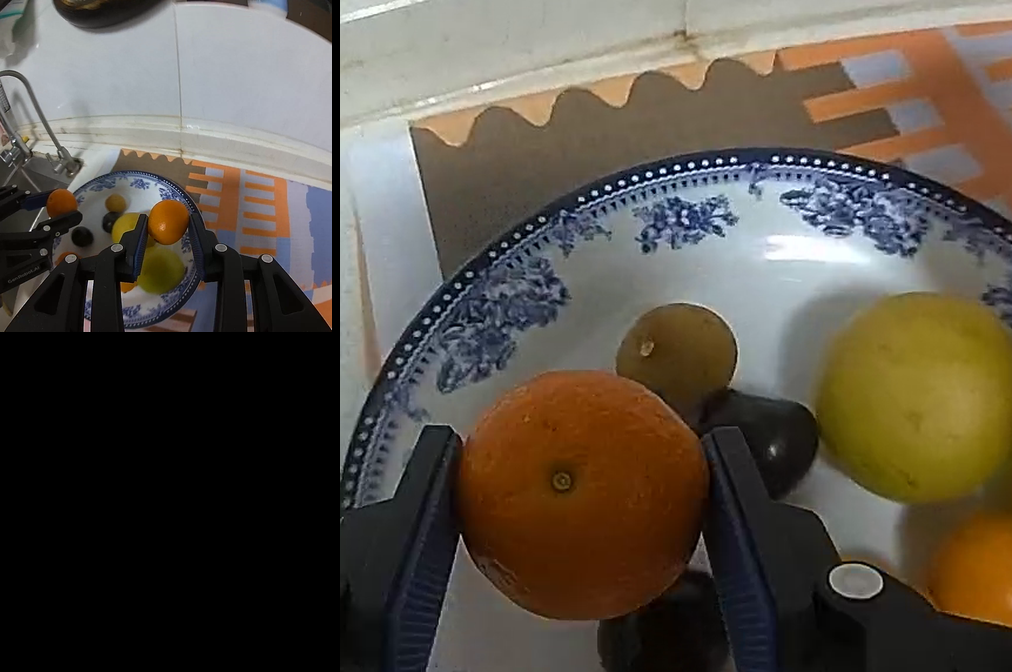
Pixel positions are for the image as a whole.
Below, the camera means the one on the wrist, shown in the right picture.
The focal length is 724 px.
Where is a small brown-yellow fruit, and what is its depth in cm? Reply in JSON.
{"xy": [675, 353], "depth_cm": 16.3}
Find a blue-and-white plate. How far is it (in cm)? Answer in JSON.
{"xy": [472, 335], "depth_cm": 18.3}
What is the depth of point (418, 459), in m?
0.106
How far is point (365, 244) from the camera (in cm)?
21.6
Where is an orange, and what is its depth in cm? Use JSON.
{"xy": [583, 493], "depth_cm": 9.6}
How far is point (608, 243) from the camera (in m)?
0.199
